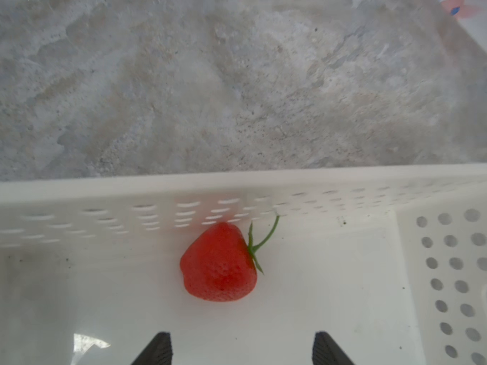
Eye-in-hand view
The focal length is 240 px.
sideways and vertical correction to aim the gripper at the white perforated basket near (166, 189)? left: 0.024 m and up: 0.058 m
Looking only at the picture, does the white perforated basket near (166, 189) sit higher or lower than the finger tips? higher
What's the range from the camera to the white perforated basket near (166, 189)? about 0.075 m
